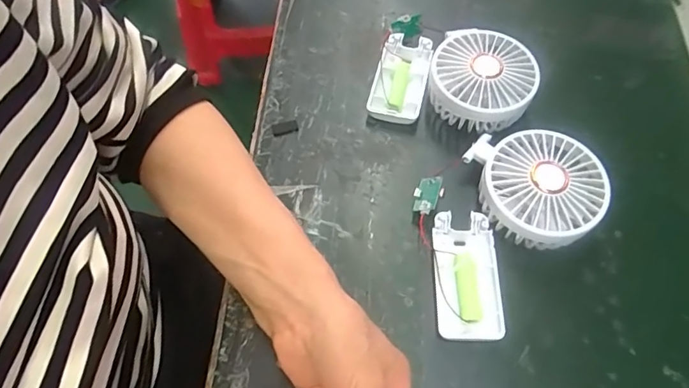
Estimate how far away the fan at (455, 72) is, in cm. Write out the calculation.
Edge pixels: (379, 63), (535, 94)
Physical size ≈ 13.7 cm
Size in the image = sqrt((535 - 379)^2 + (94 - 63)^2) = 159 px
Focal length ≈ 490 px
Distance = focal length * physical size / size in the image = 490 * 13.7 / 159 = 42.2 cm
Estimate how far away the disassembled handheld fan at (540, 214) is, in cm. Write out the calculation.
Edge pixels: (489, 134), (489, 341)
Physical size ≈ 15.3 cm
Size in the image = 341 - 134 = 207 px
Distance = focal length * physical size / size in the image = 490 * 15.3 / 207 = 36.2 cm
